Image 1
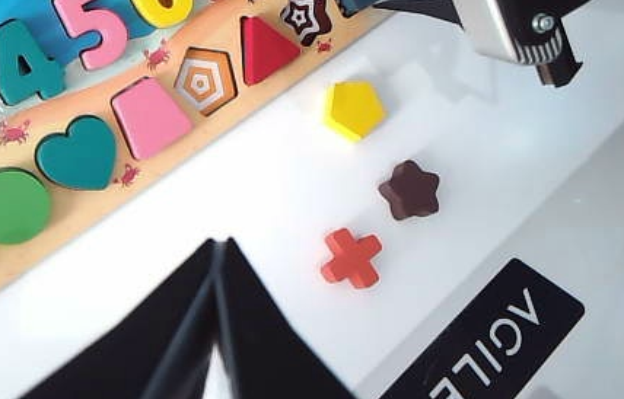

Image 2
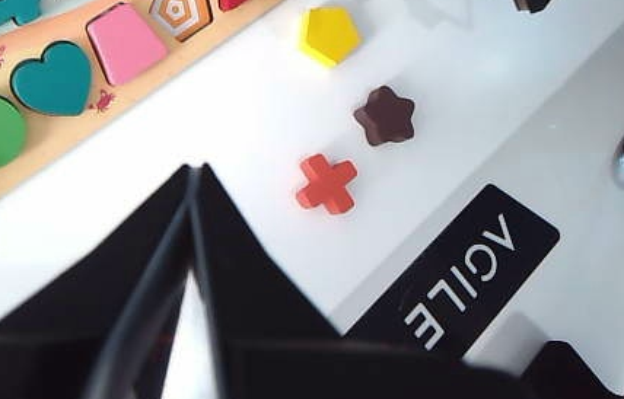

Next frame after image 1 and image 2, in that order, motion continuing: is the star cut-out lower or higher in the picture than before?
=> Higher.
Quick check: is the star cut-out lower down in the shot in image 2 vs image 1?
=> No.
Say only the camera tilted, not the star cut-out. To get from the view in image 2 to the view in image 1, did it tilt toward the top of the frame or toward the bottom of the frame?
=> Toward the top of the frame.
